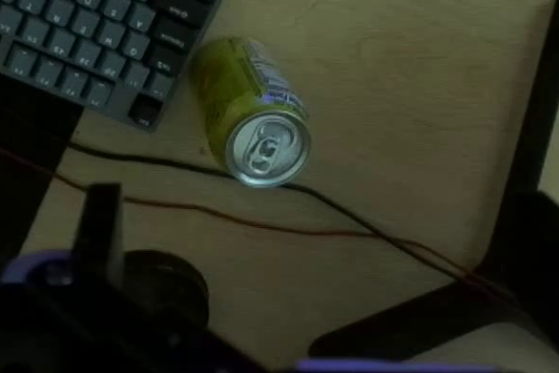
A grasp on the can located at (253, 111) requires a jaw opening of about 65 millimeters.
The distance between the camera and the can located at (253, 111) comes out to 429 millimeters.
